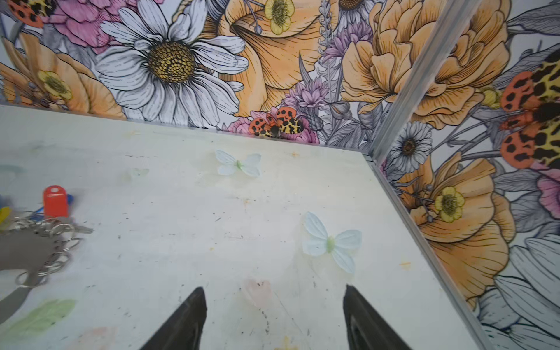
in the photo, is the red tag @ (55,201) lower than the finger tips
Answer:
no
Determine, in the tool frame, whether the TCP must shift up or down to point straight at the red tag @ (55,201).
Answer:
down
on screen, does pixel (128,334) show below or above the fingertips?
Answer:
below
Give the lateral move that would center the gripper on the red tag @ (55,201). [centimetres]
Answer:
30.1 cm to the left
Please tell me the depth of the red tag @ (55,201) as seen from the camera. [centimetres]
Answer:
27.2 cm
